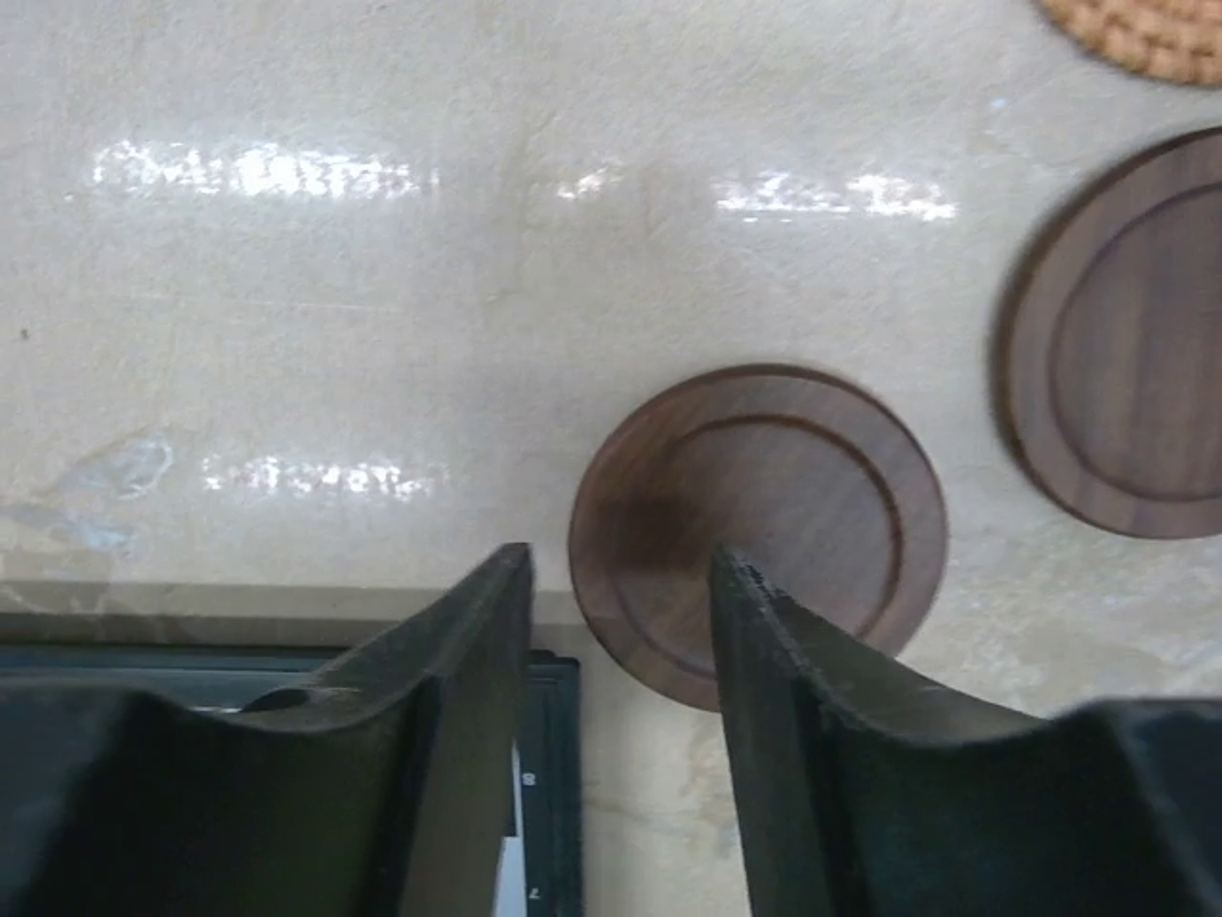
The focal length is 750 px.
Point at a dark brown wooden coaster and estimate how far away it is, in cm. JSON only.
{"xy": [778, 463], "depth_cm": 17.9}
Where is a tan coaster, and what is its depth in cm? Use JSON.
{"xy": [1169, 39], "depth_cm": 14.7}
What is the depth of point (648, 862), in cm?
21.6
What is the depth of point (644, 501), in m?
0.181
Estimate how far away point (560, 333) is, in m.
0.171
